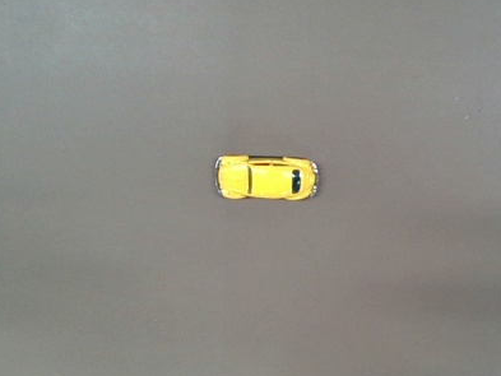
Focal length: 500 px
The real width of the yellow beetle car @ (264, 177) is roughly 4.6 centimeters.
